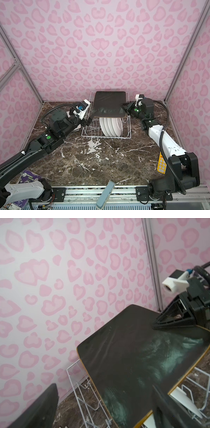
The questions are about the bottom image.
Query: lateral offset of the dark brown square plate at (139, 360) from the end effector's fingertips. No need to be exact. Reply in plain English.
Result: Laterally, the dark brown square plate at (139, 360) lies away from the gripper tips by 69 mm to the right.
Query: Robot, how far forward along the tool axis is the dark brown square plate at (139, 360) from your fingertips? No need to be exact. Reply in plain English.
Result: In the gripper's forward direction, the gap from the tips to the dark brown square plate at (139, 360) measures 103 mm.
